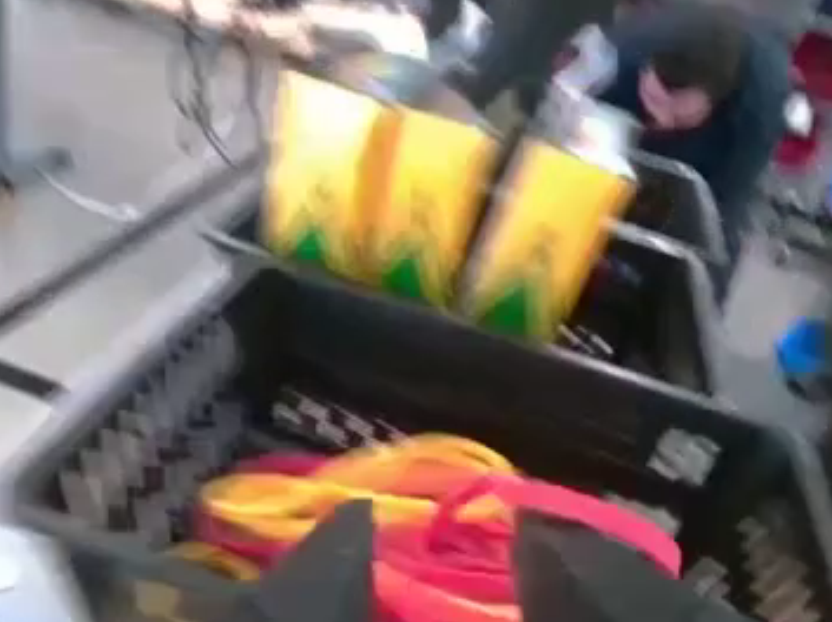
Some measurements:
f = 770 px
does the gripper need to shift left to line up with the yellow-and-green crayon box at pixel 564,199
no
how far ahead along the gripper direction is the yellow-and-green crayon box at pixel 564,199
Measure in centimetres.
11.6 centimetres
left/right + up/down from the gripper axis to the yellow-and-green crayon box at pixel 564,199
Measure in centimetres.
3.9 centimetres to the right, 3.8 centimetres up
